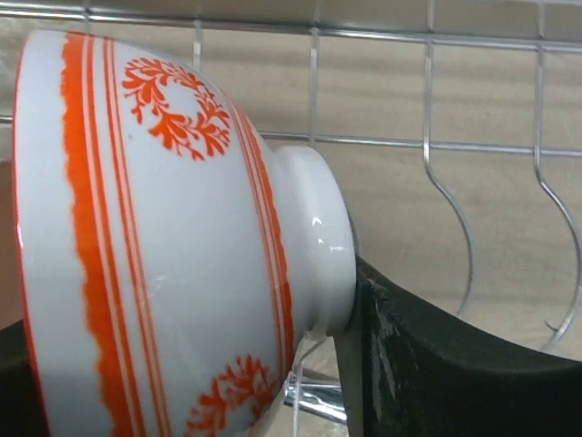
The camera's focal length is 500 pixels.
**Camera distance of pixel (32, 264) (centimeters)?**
6.8 cm from the camera.

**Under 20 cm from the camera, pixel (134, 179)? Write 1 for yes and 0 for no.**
1

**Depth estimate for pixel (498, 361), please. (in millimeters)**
That's 70 mm.

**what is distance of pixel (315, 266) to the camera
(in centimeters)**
Maybe 10.2 cm.

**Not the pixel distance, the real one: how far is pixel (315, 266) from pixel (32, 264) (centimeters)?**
approx 5.3 cm

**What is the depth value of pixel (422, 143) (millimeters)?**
It's roughly 217 mm from the lens.

